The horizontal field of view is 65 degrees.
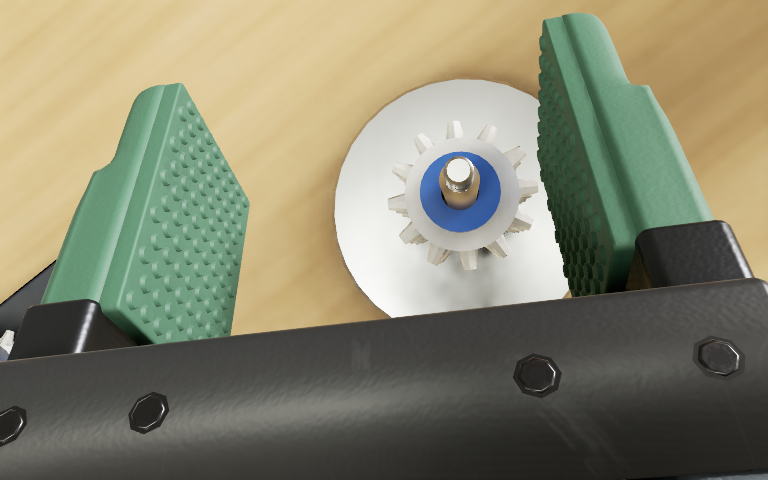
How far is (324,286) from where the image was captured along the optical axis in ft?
1.128

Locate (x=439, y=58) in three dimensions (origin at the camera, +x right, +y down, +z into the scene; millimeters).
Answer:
(31, -101, 337)

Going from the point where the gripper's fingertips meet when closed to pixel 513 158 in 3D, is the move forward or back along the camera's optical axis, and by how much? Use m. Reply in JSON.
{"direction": "forward", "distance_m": 0.093}

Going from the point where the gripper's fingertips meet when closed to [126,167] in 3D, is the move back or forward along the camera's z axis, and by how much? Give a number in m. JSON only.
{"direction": "back", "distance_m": 0.024}

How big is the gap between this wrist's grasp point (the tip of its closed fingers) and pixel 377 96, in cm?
21.9

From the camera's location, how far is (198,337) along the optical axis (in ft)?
0.366

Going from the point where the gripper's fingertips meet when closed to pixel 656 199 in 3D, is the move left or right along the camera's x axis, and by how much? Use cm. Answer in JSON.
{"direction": "right", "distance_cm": 3.8}

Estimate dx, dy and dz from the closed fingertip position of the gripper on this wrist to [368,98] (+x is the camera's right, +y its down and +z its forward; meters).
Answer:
(-0.007, -0.055, 0.213)

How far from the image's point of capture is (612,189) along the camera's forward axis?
0.084 m

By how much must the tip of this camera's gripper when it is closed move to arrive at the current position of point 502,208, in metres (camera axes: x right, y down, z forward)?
(0.045, 0.013, 0.090)

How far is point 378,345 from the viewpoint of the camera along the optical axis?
0.223ft

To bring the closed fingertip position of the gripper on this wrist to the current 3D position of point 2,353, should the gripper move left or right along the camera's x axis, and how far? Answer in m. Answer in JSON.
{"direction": "left", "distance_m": 0.219}

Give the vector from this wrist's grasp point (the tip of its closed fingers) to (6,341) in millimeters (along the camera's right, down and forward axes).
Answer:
(-219, 84, 223)

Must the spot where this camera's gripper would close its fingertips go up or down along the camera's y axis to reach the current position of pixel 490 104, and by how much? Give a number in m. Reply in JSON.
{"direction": "up", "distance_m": 0.045}

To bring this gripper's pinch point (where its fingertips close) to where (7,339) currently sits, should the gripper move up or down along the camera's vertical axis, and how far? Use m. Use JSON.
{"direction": "down", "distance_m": 0.083}

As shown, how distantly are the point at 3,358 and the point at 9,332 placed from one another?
0.050 feet

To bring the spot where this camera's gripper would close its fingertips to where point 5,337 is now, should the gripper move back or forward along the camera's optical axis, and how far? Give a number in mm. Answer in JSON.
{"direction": "forward", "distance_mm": 223}

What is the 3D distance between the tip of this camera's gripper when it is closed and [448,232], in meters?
0.099
